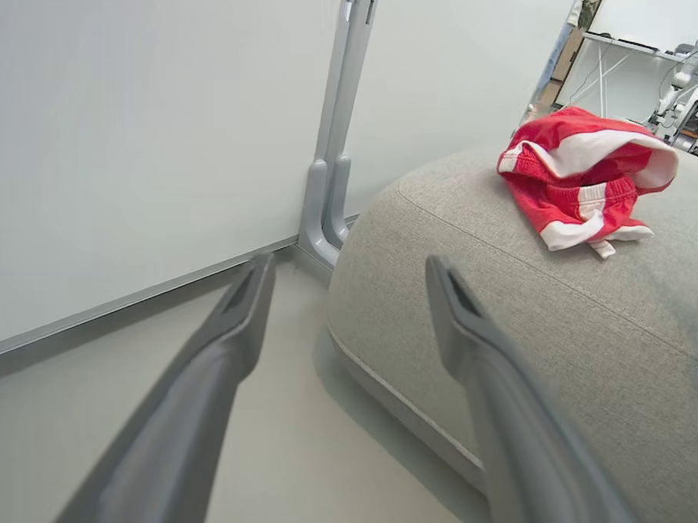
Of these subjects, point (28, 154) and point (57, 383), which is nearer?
point (28, 154)

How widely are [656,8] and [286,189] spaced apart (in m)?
3.828

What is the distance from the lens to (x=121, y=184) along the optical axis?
0.432 metres

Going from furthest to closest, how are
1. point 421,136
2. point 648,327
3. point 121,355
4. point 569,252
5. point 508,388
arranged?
point 421,136, point 121,355, point 569,252, point 648,327, point 508,388

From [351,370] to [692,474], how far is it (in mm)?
344

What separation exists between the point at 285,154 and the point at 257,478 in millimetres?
460

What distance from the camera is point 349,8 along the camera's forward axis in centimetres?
54.6

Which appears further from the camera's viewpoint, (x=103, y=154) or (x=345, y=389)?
(x=345, y=389)

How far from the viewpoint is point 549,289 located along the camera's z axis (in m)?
0.331

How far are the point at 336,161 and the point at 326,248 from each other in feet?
0.546

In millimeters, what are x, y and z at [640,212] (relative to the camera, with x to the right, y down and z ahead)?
(325, -54, 417)

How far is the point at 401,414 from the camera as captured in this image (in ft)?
1.562

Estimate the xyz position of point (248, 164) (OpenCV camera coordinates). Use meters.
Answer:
(-0.152, -0.146, 0.558)

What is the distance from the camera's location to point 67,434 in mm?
430

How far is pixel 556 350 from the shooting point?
323mm

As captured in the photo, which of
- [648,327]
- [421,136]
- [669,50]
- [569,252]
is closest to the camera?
[648,327]

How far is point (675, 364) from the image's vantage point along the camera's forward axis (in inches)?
11.36

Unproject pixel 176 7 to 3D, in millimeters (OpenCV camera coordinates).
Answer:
(-181, -267, 371)

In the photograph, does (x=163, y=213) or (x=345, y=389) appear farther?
(x=345, y=389)

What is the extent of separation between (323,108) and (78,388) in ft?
1.771

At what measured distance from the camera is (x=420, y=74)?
2.477 ft

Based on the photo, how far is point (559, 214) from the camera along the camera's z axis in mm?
346

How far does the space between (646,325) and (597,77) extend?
3.962 meters
